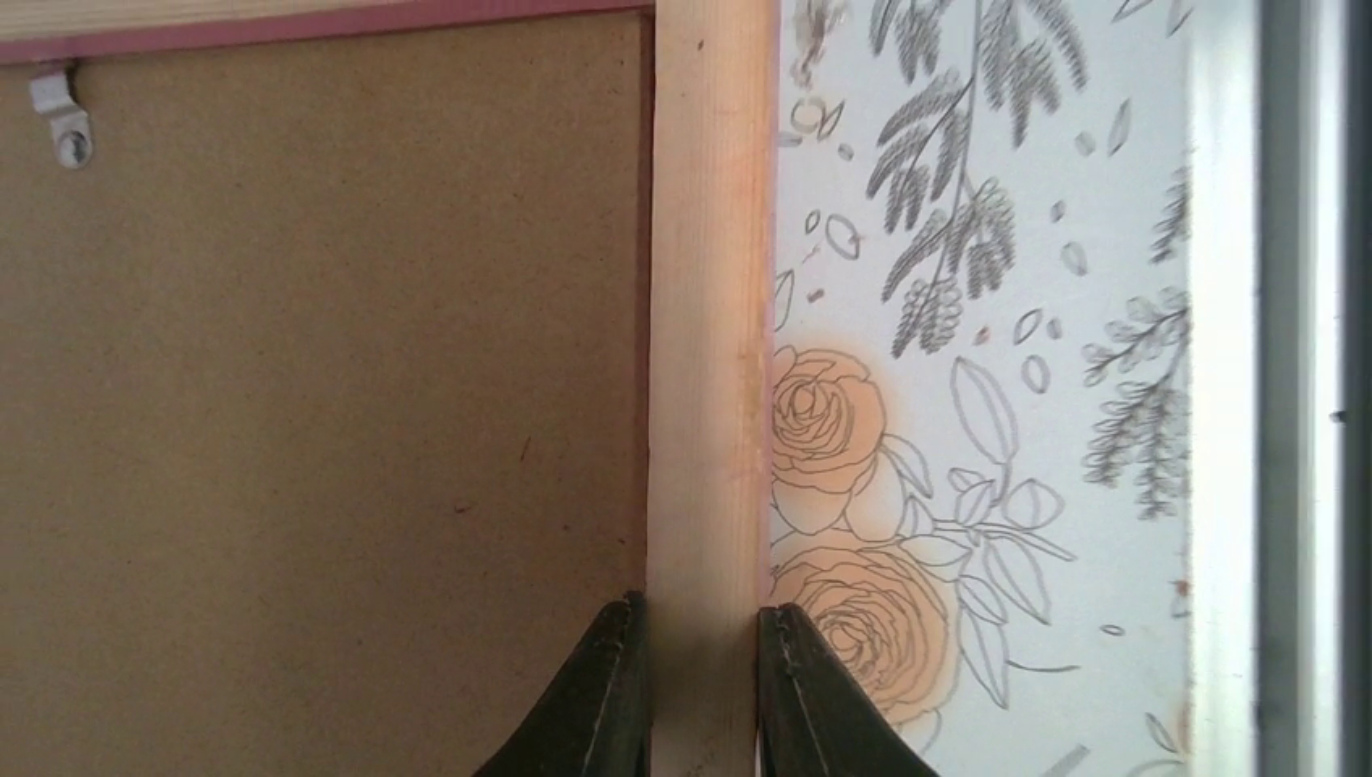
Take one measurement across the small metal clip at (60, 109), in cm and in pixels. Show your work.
Actual size: about 1.7 cm
Edges: (47, 73), (82, 165)
Size in pixels = sqrt((82 - 47)^2 + (165 - 73)^2) = 98 px
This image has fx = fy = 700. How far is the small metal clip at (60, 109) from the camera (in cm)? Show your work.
Depth = focal length * actual size / size in pixels = 700 * 1.7 / 98 = 12.1 cm
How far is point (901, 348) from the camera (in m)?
0.127
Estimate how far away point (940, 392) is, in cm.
12.7
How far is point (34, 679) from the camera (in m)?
0.127
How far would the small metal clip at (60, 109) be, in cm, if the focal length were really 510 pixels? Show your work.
Depth = focal length * actual size / size in pixels = 510 * 1.7 / 98 = 8.8 cm
